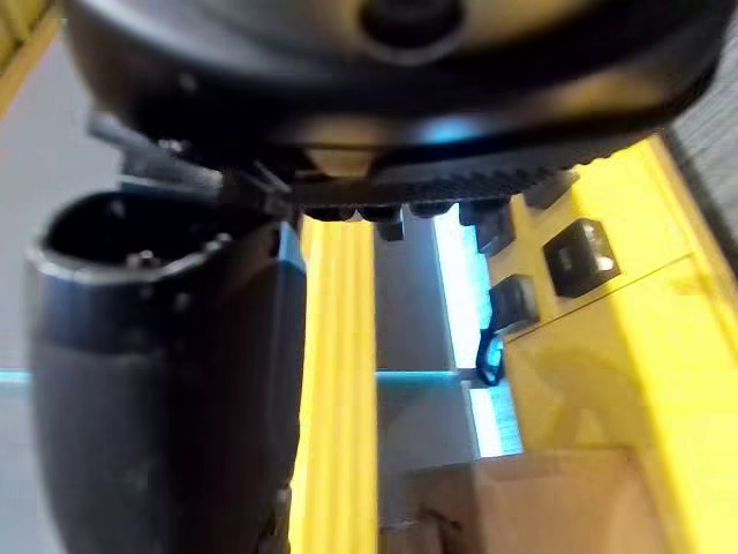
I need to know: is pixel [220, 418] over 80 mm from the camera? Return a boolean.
false

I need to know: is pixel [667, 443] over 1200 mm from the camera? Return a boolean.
false

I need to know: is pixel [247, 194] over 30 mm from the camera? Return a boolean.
true

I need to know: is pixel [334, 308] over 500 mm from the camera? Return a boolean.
false

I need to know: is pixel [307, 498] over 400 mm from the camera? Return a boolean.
false

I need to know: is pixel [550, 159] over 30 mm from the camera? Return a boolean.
true

